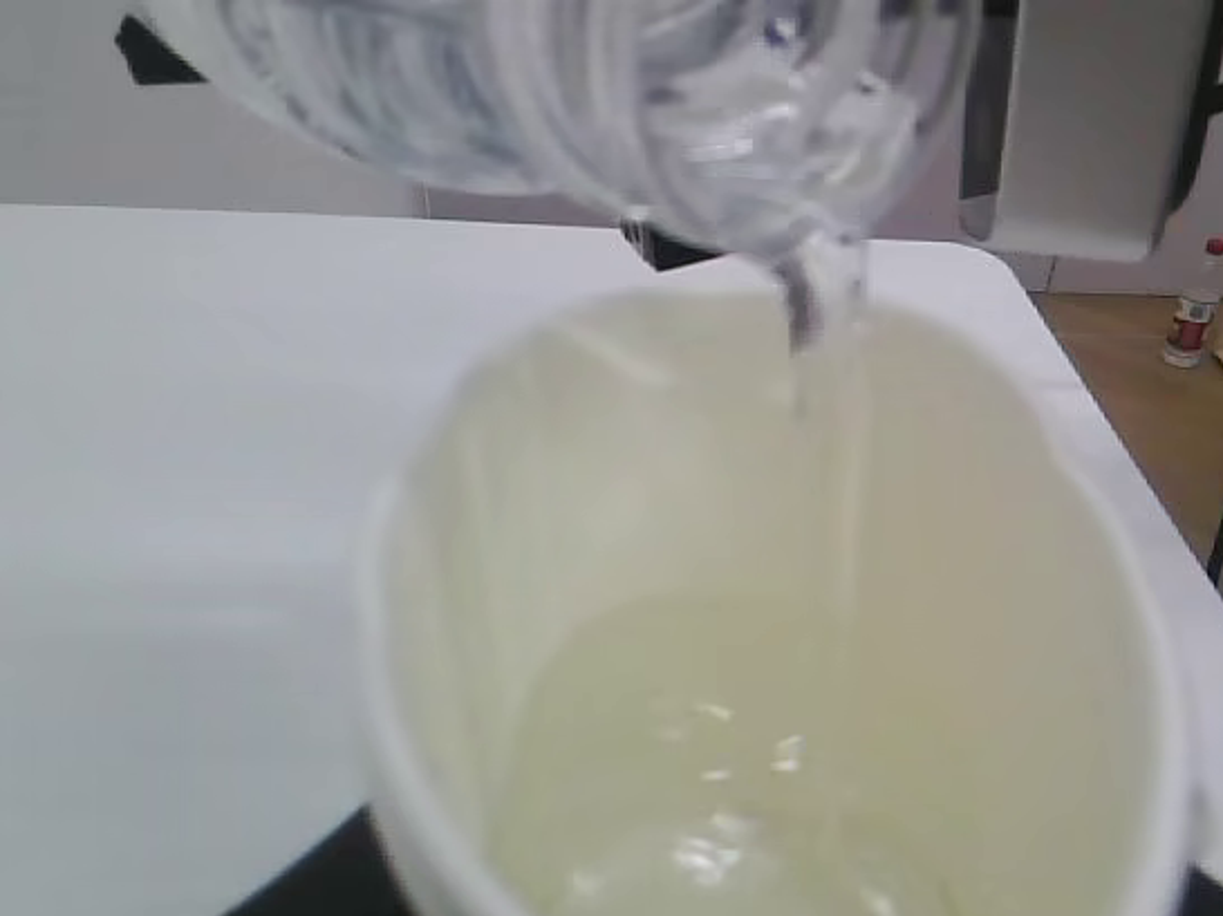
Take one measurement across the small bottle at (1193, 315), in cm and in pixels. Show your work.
Real span ≈ 22.2 cm
Edge pixels: (1178, 366), (1217, 238)
Apparent span = √((1217 - 1178)² + (366 - 238)²) = 134 px
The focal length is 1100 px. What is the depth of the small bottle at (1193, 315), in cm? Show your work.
Distance from the camera = focal length × real span / apparent span = 1100 × 22.2 / 134 = 182.2 cm
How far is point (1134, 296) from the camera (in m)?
2.04
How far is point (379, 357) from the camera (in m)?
0.39
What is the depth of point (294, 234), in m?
0.48
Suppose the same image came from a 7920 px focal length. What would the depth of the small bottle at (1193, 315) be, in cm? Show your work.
Distance from the camera = focal length × real span / apparent span = 7920 × 22.2 / 134 = 1312.1 cm
